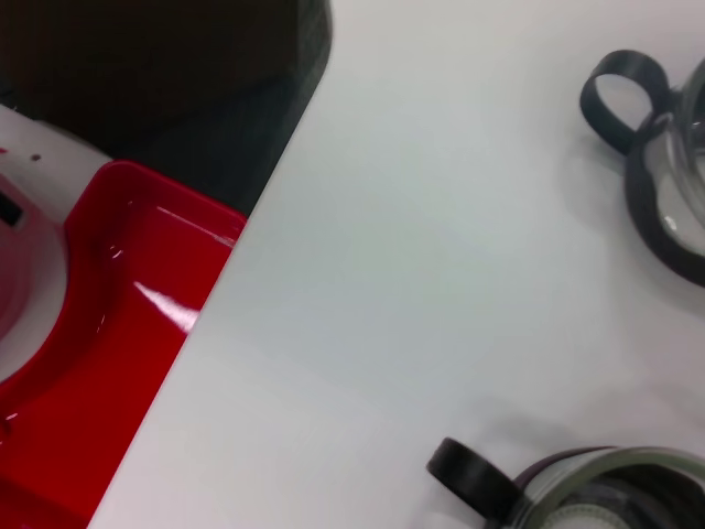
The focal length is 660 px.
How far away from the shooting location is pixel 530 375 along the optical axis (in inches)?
8.92

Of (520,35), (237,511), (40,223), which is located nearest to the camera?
(237,511)

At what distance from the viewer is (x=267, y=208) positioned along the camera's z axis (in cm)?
23.6

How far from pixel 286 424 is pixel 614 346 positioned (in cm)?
11.4

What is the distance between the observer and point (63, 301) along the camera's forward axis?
0.633 metres

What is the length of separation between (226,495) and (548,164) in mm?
159

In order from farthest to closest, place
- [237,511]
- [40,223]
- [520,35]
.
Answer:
[40,223]
[520,35]
[237,511]

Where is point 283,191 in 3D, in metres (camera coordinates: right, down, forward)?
(-0.027, -0.027, 0.238)

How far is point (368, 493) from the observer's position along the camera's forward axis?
21.5 centimetres

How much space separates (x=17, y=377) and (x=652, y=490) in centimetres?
58.5

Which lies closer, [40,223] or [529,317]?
[529,317]

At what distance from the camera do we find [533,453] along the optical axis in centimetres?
22.1

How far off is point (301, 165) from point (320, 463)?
0.103m

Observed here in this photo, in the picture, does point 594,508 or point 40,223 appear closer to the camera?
point 594,508

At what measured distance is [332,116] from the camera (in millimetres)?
245

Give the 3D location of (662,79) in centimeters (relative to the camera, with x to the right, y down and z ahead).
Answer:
(9.8, -6.1, 21.8)

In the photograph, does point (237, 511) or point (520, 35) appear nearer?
point (237, 511)

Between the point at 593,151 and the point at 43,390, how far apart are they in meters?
0.607

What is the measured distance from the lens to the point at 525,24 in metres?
0.256

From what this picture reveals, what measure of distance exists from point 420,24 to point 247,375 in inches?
5.70

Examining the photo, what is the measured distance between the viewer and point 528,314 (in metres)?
0.231

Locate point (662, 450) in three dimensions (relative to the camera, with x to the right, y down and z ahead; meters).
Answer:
(0.085, 0.051, 0.188)

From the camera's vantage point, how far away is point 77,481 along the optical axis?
0.656 metres
